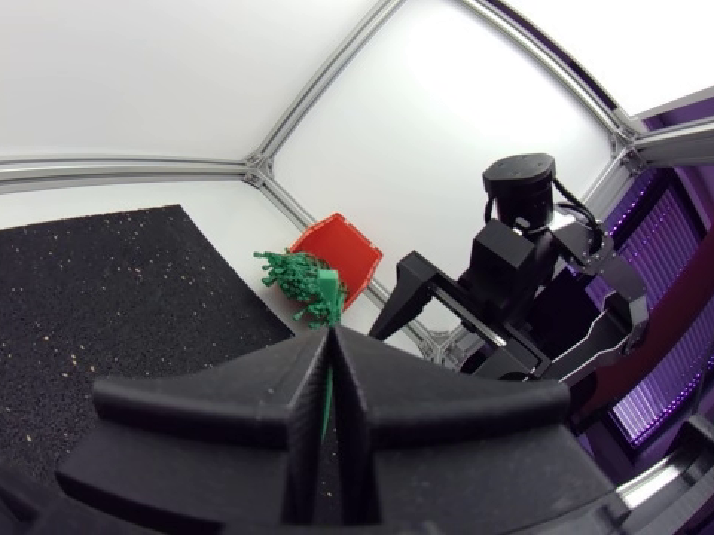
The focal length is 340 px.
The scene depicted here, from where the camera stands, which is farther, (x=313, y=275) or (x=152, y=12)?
(x=313, y=275)

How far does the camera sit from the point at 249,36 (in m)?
0.493

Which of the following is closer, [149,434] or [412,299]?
[149,434]

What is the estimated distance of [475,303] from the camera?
0.856 ft

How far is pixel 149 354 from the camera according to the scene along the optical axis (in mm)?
312

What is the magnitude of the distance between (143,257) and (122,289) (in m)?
0.071

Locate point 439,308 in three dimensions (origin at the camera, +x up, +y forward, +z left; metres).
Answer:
(-0.107, 0.854, -0.214)

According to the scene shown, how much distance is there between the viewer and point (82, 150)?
38.4cm

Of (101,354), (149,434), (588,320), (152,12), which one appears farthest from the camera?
(588,320)

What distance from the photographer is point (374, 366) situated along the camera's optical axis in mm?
66

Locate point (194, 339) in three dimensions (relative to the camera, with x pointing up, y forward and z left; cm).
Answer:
(-9.2, 37.6, 19.8)

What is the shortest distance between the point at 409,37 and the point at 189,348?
0.840 m

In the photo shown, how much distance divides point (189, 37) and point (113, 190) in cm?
28.5

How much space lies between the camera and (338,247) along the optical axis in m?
0.774

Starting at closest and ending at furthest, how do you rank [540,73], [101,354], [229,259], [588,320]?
[101,354], [229,259], [540,73], [588,320]

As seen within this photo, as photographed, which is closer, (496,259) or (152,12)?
(496,259)

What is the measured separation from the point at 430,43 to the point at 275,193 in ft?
1.885

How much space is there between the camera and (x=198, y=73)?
1.565 ft

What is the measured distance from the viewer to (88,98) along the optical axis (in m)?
0.324

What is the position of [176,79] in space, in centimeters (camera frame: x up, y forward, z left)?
(31.7, 44.7, 30.3)

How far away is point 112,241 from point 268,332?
0.867ft

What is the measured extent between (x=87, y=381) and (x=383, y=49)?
901 millimetres

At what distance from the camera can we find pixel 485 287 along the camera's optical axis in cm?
25.7
